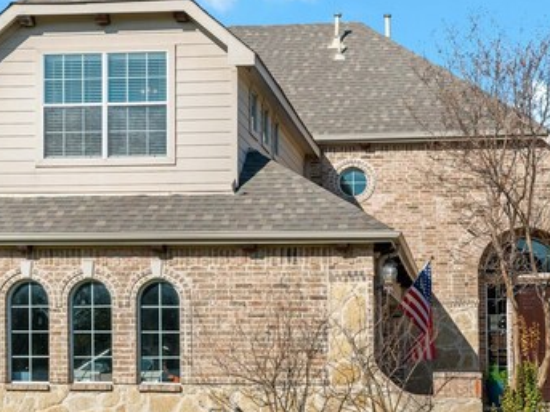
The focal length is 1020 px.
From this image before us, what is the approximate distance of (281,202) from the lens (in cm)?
1509

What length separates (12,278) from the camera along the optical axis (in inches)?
590

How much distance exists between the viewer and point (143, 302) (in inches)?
584

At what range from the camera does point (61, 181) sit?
15794mm

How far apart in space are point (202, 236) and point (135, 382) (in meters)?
2.34

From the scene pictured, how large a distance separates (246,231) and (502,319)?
944cm

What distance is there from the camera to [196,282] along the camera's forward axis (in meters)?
14.6

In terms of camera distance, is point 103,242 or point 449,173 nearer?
point 103,242

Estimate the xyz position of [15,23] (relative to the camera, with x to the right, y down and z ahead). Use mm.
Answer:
(-3945, -2773, 15768)

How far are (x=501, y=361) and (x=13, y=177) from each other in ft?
36.9

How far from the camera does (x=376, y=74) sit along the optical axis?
2462 centimetres

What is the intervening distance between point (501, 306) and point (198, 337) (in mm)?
9454

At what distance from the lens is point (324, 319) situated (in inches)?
562

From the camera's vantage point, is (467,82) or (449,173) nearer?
(467,82)

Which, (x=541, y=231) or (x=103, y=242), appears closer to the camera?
(x=103, y=242)

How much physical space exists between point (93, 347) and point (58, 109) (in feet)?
12.2

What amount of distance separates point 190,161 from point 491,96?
4.62 m

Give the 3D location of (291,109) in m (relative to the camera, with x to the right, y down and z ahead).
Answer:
(0.30, -1.80, 19.17)

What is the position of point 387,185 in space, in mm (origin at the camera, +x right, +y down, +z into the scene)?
(2474, -459, 22379)

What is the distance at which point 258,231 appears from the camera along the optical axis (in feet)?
46.8

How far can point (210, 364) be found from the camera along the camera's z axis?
14443 millimetres
